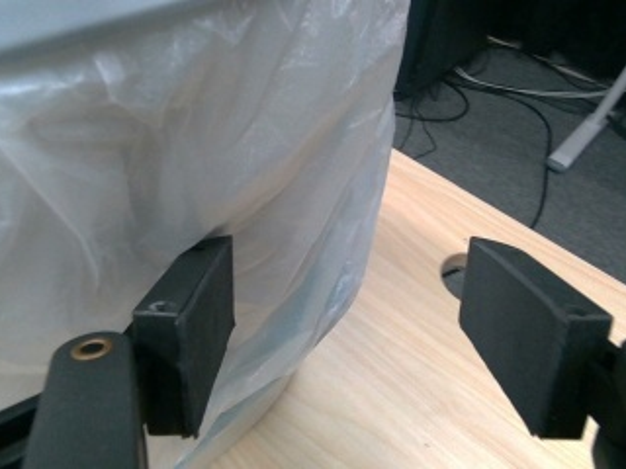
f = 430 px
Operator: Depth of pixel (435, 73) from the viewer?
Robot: ~1.711 m
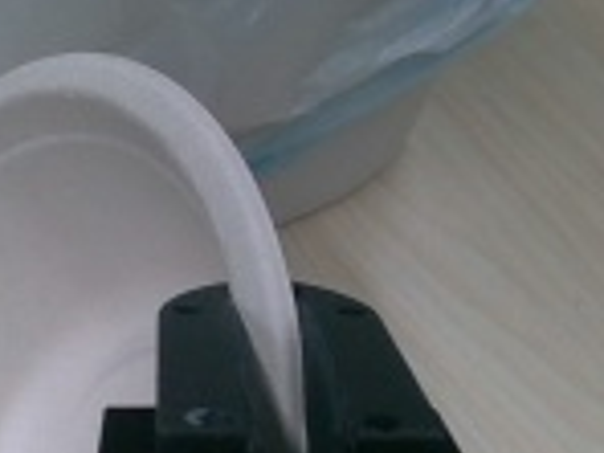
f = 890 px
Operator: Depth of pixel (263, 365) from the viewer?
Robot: ~0.093 m
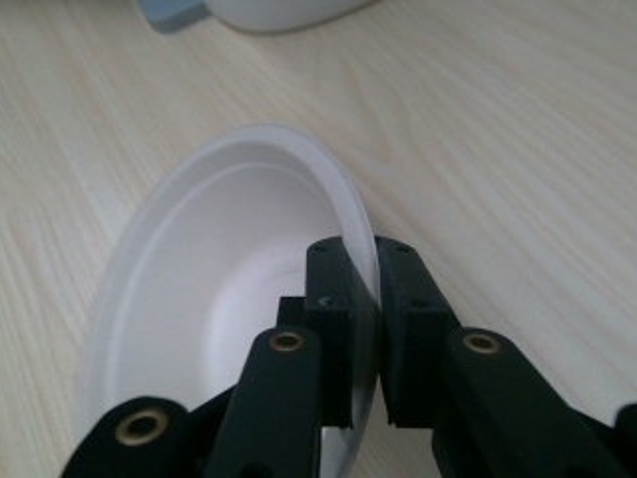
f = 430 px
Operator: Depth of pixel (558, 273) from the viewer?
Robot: ~0.181 m
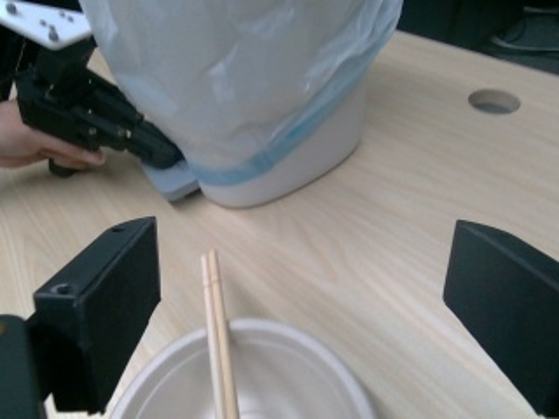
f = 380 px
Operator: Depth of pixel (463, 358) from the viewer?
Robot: ~0.233 m
